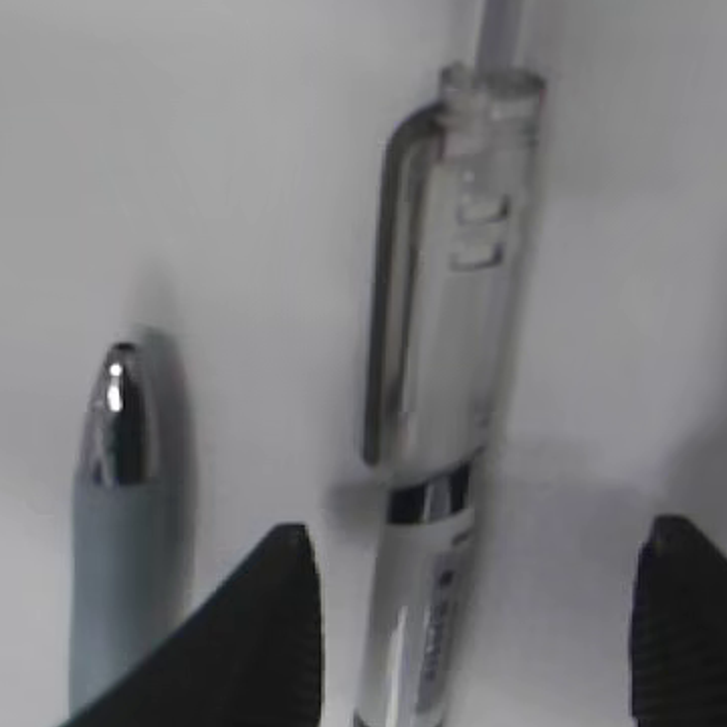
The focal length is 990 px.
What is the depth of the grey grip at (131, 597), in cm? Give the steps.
True size ≈ 1.3 cm
Opposite edges: (73, 596), (180, 599)
Size in the image = √((180 - 73)² + (599 - 596)²) = 107 px
Distance = focal length · true size / size in the image = 990 · 1.3 / 107 = 12.0 cm
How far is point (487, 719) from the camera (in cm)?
13.7
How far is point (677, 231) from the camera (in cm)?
10.7
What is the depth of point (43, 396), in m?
0.125
